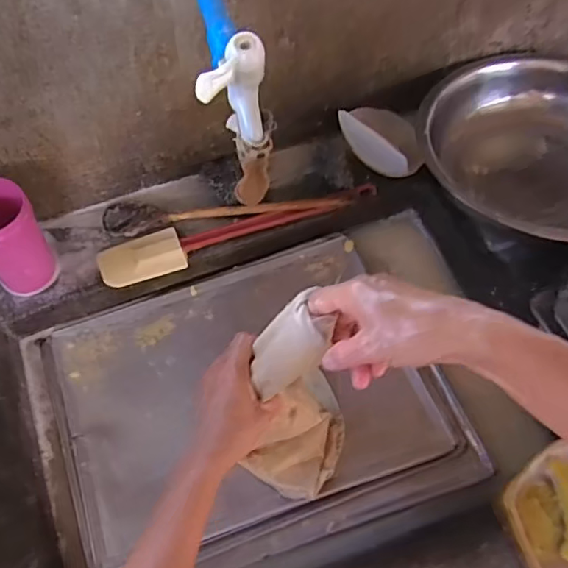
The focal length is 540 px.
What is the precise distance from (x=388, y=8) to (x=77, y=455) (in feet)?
2.214

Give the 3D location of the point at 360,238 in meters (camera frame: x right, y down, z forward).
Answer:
(0.107, -0.064, 0.828)

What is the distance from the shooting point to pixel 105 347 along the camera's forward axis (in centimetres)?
71.8

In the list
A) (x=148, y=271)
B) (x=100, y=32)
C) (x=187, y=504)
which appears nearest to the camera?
(x=187, y=504)

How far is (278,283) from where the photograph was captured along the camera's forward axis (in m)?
0.773

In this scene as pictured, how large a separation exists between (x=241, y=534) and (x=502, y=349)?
0.431 meters

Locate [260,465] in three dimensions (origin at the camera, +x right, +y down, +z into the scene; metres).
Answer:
(-0.031, 0.216, 0.632)

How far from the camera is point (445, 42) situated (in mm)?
802

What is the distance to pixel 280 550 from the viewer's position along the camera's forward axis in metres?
0.623

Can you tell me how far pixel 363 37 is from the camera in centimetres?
73.5

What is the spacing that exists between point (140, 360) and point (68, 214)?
245 mm

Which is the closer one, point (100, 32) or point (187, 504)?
point (187, 504)

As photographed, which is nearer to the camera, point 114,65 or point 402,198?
point 114,65

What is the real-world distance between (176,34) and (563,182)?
1.816 ft

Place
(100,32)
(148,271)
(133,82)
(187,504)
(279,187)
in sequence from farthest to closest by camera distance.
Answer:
(279,187), (148,271), (133,82), (100,32), (187,504)

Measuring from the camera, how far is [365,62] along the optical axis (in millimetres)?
771

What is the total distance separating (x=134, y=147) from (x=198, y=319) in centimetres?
24.4

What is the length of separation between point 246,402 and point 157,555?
0.140 m

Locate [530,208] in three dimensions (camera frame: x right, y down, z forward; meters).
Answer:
(0.330, -0.099, 0.802)

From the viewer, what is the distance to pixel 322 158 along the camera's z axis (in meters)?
0.802

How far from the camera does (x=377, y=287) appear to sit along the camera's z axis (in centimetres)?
37.5

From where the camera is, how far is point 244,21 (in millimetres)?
641
